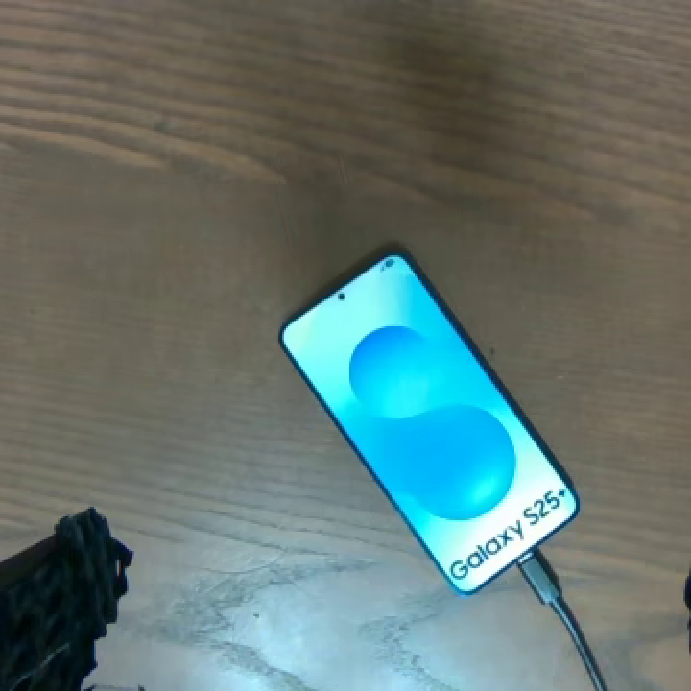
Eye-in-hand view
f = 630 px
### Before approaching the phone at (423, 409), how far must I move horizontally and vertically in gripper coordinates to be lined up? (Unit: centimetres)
Go 0.9 centimetres to the right and 8.7 centimetres down.

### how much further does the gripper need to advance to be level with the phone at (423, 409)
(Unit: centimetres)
About 18.5 centimetres, forward only.

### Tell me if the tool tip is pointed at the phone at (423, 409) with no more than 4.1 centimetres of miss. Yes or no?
No.

